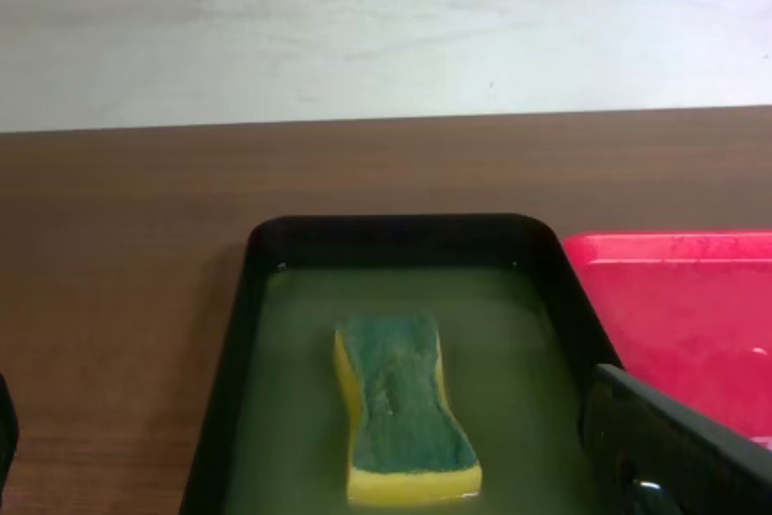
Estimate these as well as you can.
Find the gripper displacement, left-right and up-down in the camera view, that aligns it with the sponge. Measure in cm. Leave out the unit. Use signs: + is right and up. (+4.7, -13.4)
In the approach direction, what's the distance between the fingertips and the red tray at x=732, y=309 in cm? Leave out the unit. 20.6
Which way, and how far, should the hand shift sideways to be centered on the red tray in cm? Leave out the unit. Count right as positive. +25.7
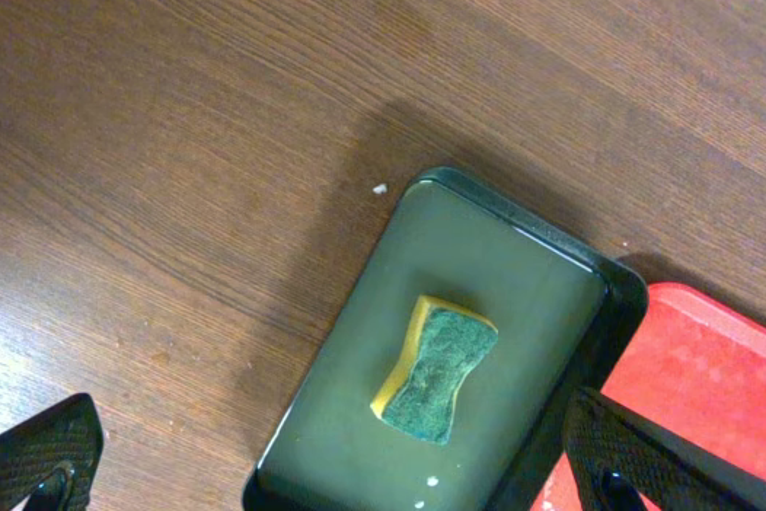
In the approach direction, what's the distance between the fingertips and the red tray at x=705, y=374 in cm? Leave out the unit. 21.9
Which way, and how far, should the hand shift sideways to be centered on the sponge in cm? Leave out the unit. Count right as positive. +7.7
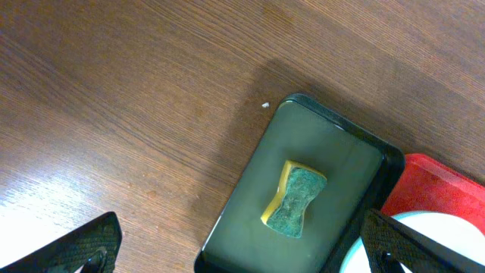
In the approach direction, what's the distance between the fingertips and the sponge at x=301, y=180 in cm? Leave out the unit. 19.4
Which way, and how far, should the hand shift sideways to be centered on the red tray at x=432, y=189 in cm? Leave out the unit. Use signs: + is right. +28.6
